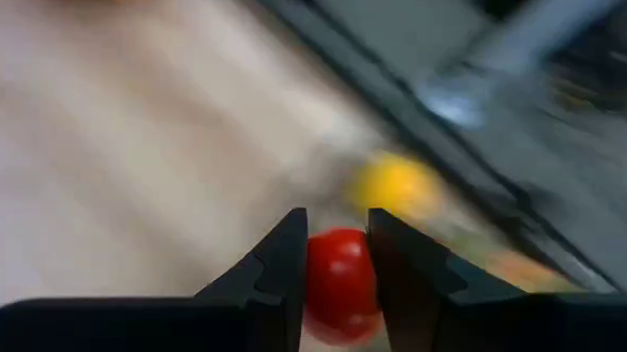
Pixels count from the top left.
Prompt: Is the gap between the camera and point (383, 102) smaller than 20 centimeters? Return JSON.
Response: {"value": false}

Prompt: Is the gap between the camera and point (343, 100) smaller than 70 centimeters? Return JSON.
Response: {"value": true}

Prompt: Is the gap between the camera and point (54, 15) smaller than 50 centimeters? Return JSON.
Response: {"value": true}

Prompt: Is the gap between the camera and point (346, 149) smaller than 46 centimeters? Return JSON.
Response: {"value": true}

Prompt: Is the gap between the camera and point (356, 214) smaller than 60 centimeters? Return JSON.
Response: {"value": true}

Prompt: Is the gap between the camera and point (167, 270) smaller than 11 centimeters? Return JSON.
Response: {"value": false}

